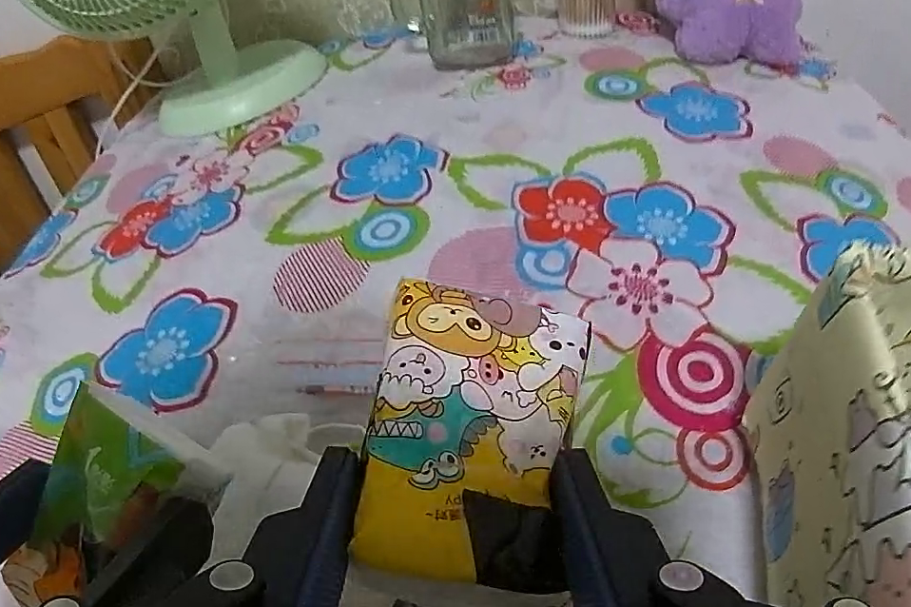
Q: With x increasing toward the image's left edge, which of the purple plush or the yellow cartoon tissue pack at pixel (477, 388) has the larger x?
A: the yellow cartoon tissue pack
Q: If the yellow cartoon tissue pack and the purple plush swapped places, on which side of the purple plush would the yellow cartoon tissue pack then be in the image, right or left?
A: right
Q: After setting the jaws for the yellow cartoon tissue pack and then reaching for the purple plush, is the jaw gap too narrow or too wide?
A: too narrow
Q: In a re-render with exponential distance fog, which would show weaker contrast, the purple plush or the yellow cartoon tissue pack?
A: the purple plush
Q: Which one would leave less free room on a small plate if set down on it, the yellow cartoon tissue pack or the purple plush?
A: the purple plush
